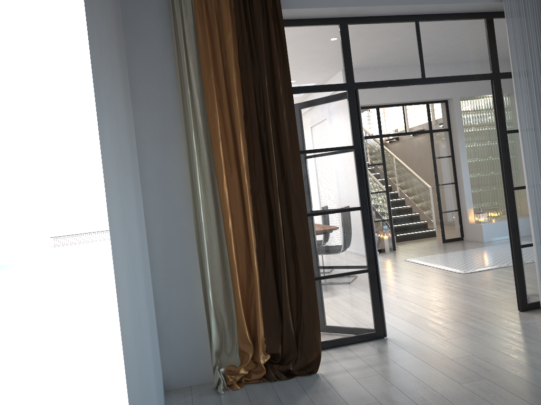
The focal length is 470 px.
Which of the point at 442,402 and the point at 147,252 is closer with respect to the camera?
the point at 442,402

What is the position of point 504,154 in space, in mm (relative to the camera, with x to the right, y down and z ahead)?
(2093, -322, 4183)

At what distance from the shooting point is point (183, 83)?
133 inches

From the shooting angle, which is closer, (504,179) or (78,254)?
(504,179)

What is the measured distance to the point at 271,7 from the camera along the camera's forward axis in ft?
11.3

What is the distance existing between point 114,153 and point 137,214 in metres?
0.88

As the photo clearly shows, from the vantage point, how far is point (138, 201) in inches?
114

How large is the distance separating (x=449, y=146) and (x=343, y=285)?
606 centimetres

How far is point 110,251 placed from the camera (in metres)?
16.0

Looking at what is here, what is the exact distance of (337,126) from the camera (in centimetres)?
388

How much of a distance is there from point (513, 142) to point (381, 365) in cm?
236

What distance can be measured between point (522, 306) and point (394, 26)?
272cm

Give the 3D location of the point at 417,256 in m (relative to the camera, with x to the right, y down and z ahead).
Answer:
(2.43, 1.09, 7.77)

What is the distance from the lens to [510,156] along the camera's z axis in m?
4.21

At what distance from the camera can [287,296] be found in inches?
132

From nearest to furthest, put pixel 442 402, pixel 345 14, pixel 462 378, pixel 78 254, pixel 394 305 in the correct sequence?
pixel 442 402 < pixel 462 378 < pixel 345 14 < pixel 394 305 < pixel 78 254

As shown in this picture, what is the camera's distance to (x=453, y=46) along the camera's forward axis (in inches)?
162

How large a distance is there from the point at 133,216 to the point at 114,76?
0.71m

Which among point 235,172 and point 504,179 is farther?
point 504,179

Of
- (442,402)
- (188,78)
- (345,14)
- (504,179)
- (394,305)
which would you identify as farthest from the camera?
(394,305)

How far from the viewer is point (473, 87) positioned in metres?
8.87

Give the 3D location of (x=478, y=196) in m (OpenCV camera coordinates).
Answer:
(3.98, 0.12, 8.94)

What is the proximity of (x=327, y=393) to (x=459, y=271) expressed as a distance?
12.4ft
